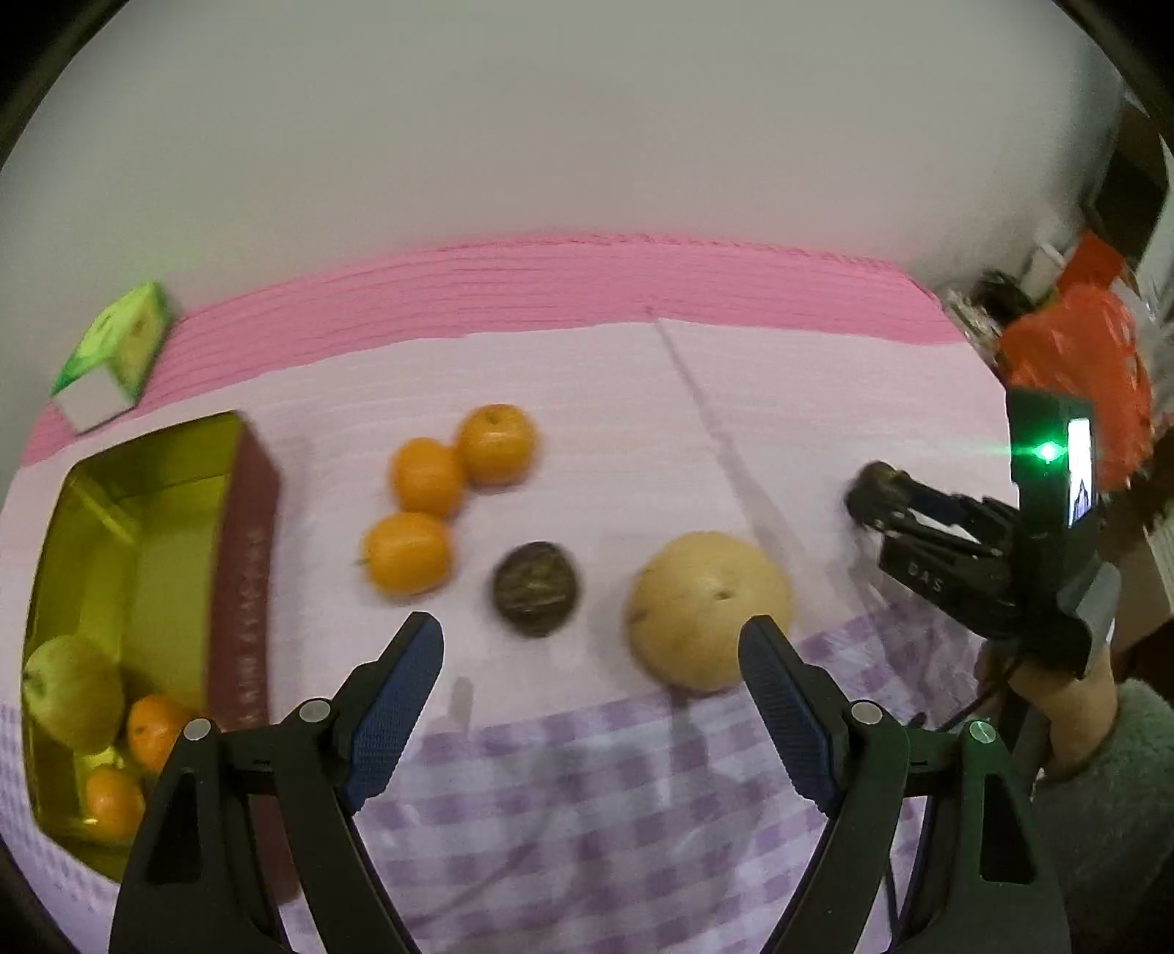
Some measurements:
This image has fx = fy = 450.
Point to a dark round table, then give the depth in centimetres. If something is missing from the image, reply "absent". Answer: absent
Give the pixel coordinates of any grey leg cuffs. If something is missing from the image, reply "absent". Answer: absent
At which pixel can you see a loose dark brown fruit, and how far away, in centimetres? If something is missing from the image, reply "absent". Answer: [536, 587], 17.7 cm
